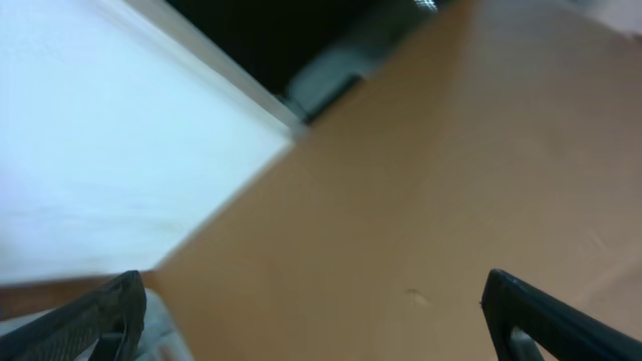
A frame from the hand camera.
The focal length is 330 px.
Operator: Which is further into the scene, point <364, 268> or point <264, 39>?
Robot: Point <364, 268>
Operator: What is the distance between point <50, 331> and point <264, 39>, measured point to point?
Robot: 370 mm
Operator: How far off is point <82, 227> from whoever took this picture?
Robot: 396 mm
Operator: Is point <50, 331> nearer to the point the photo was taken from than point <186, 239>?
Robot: Yes
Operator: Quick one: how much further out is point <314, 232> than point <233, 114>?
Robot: 96 mm
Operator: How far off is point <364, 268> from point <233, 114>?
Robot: 274 mm
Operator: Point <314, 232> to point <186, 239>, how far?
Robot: 241 mm
